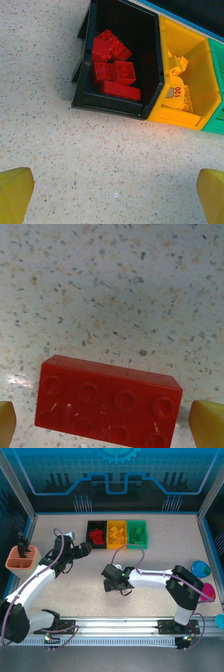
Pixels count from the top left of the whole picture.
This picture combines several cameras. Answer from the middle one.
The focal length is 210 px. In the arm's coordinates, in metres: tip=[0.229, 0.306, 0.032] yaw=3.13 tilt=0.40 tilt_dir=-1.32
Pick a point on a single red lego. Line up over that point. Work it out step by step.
Single red lego: pixel (109, 404)
Spot straight below the gripper: (102, 412)
Gap right in the image: about 0.003 m
Gap up in the image: about 0.004 m
Image right, in the arm's axes = (cos(yaw), sin(yaw)) = (cos(3.13), sin(3.13)) = (-1.000, 0.012)
Image up, in the arm's axes = (-sin(yaw), cos(yaw)) = (-0.012, -1.000)
Move = gap right * image right + gap up * image up = 0.003 * (-1.000, 0.012) + 0.004 * (-0.012, -1.000) = (-0.003, -0.004) m
Goal = tip + move = (0.229, 0.306) + (-0.003, -0.004) = (0.226, 0.302) m
Length of the move = sqrt((-0.003)^2 + (-0.004)^2) = 0.005 m
Lined up to begin with (within 0.02 m)? 0.005 < 0.02, so yes
